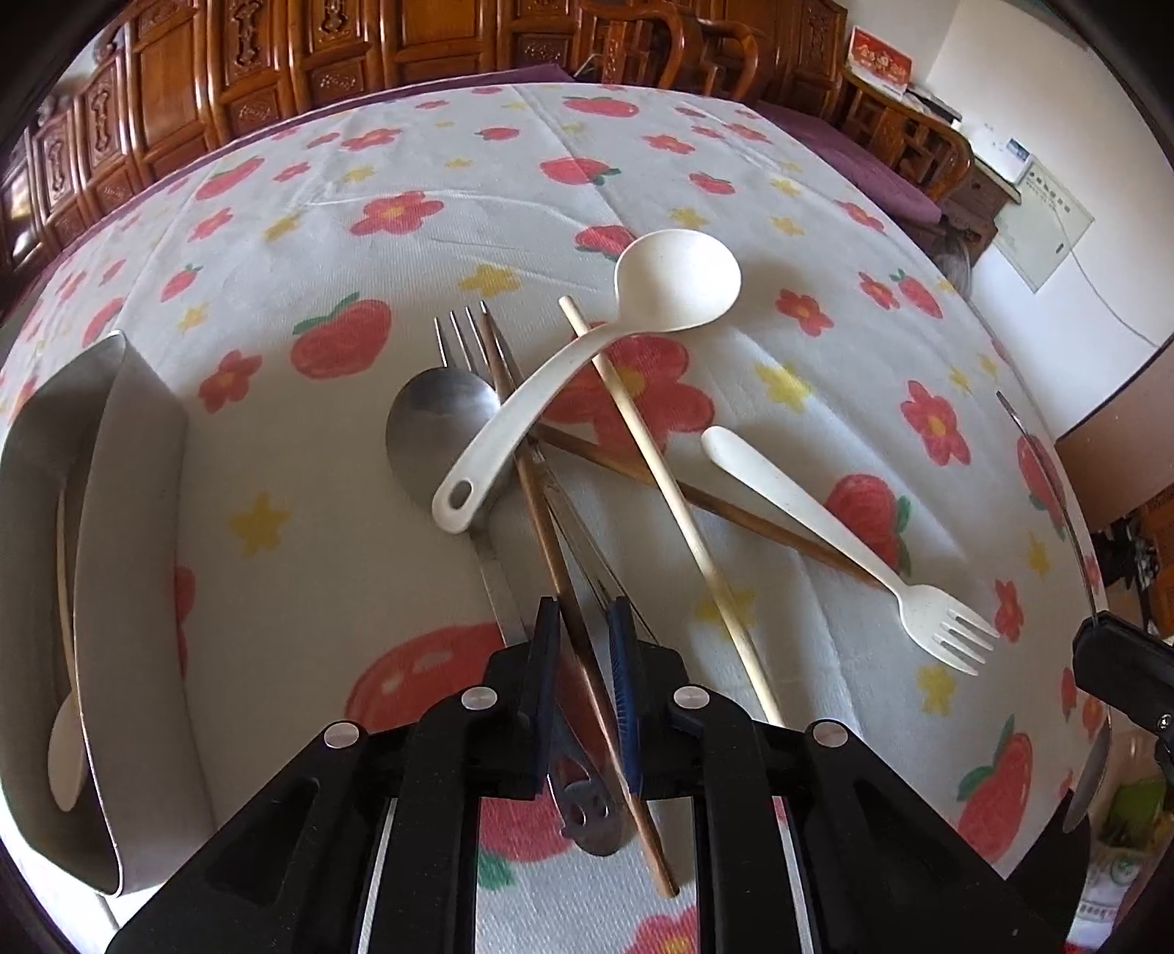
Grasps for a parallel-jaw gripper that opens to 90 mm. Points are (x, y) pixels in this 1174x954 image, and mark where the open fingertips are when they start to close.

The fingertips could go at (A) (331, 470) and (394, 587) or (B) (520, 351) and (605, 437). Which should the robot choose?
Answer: B

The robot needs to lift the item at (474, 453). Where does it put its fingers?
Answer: [[564, 338], [622, 385]]

